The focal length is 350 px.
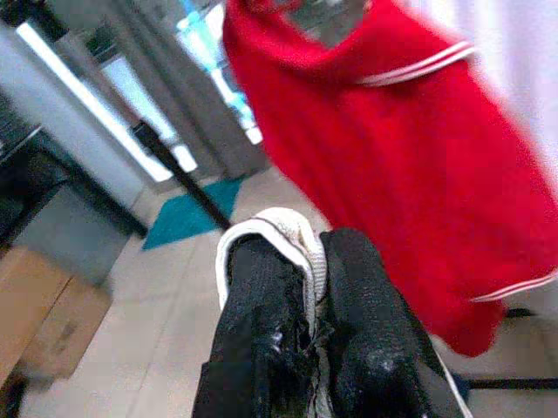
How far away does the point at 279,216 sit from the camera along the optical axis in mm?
80

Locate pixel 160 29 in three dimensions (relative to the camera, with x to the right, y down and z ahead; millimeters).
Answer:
(-394, -587, 1170)

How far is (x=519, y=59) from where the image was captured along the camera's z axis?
1.158 feet

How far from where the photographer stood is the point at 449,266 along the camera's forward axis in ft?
1.094

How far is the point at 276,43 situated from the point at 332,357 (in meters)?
0.319

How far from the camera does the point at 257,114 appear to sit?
486 mm

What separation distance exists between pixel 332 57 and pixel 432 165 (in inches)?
4.40

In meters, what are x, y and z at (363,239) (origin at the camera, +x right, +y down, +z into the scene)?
(0.019, 0.008, 0.082)

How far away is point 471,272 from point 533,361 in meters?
0.679

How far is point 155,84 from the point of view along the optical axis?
1264mm

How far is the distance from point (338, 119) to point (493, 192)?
14.7 centimetres

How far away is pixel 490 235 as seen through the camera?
28.1cm

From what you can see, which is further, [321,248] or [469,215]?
[469,215]

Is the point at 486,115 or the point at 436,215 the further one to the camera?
the point at 436,215

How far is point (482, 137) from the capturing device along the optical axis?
0.756ft

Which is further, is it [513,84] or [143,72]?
[143,72]

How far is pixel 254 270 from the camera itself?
69 millimetres

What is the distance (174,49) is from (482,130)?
3.918ft

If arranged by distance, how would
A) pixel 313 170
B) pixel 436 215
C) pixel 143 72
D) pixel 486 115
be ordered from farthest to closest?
1. pixel 143 72
2. pixel 313 170
3. pixel 436 215
4. pixel 486 115

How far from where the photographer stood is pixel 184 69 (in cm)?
123.1

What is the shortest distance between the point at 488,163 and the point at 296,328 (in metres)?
0.231

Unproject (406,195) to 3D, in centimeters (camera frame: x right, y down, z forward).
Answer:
(11.3, -0.9, 31.2)

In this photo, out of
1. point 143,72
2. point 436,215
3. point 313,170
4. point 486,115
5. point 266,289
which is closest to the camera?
point 266,289
